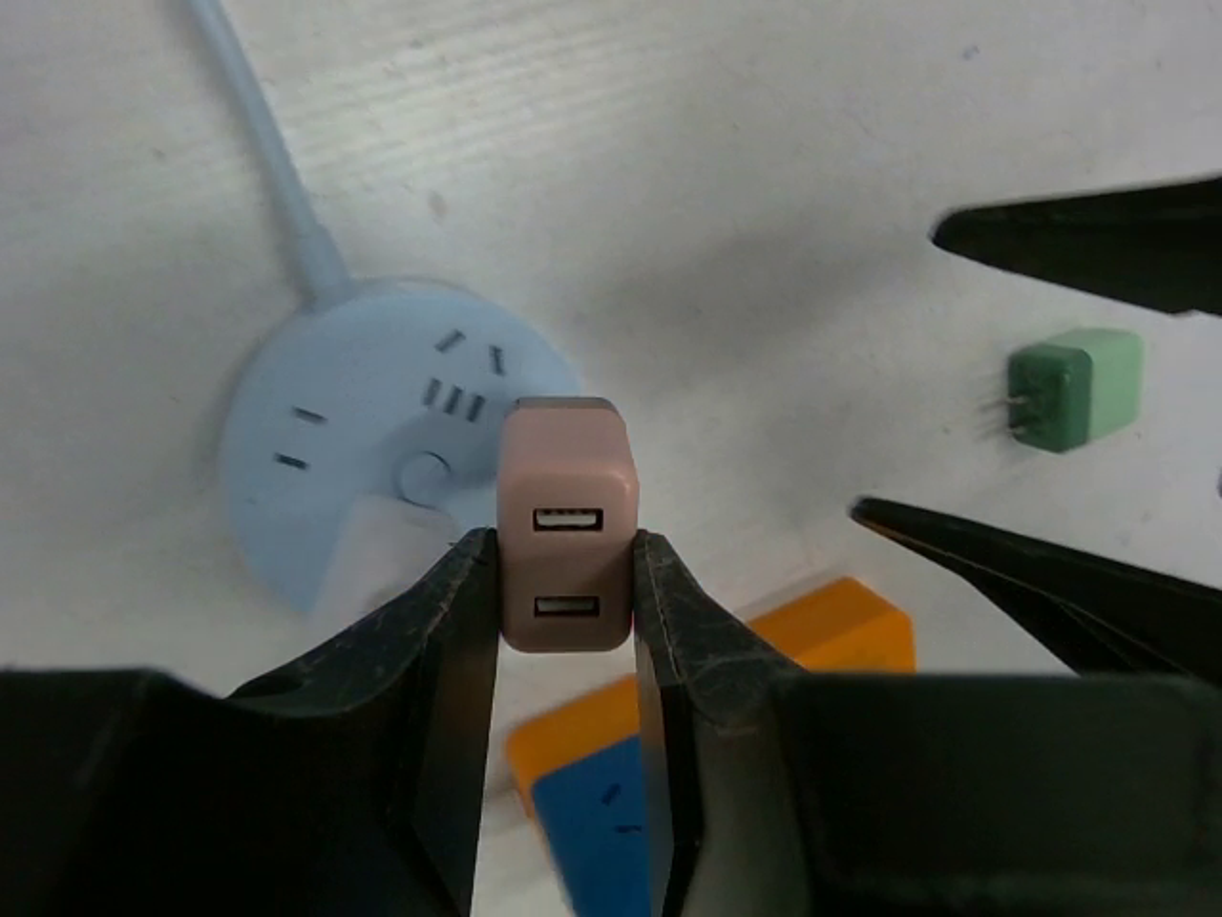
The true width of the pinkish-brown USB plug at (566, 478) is 1.0 in.
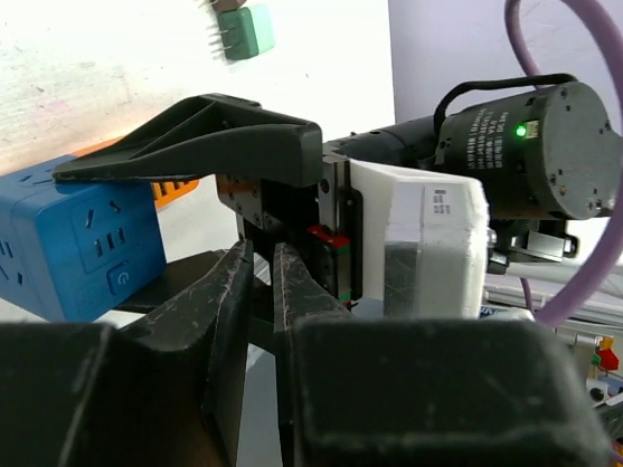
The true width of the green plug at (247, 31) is 1.8 in.
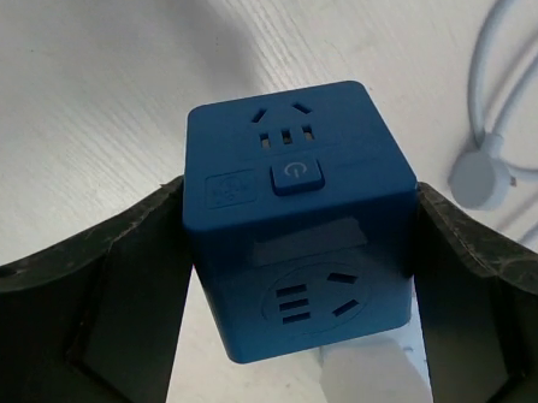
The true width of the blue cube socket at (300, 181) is 2.2 in.
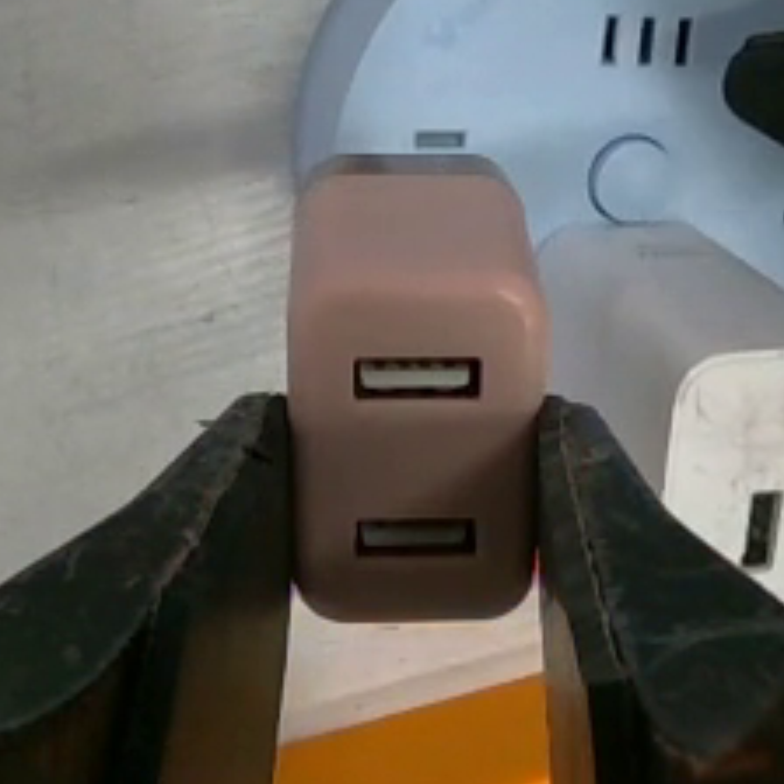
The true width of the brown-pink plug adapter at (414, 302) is 1.0 in.
